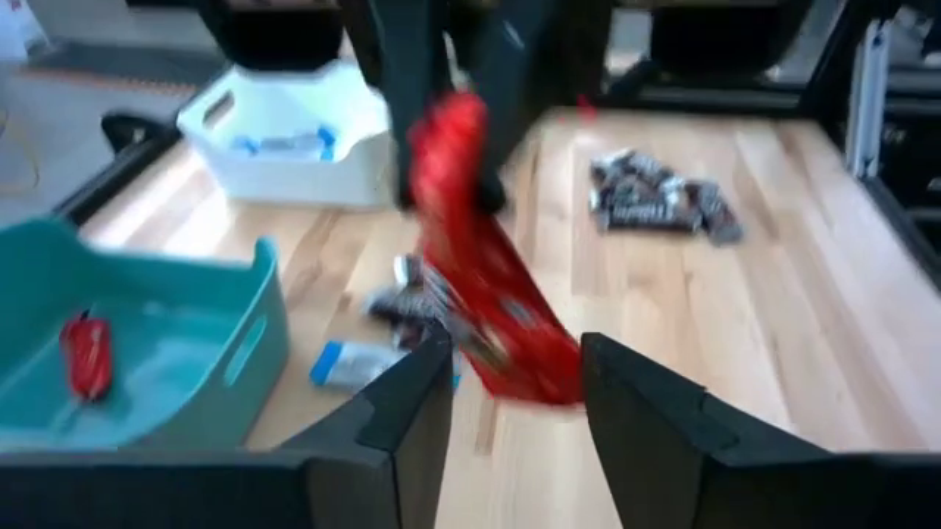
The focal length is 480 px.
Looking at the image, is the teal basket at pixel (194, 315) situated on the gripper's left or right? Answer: left
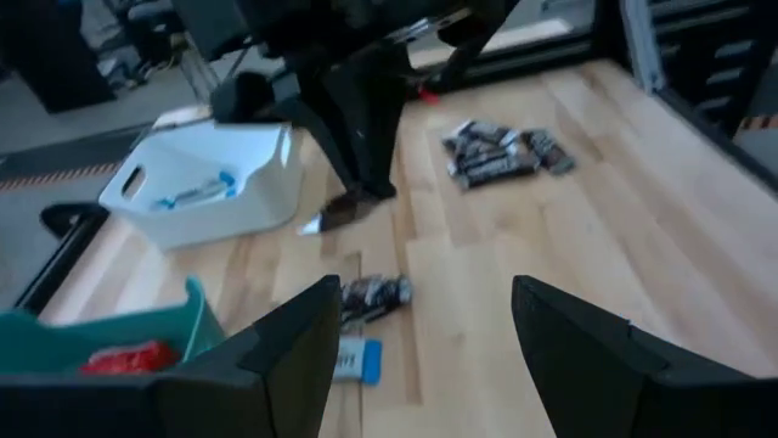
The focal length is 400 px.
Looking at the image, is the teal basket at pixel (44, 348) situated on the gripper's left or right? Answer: left
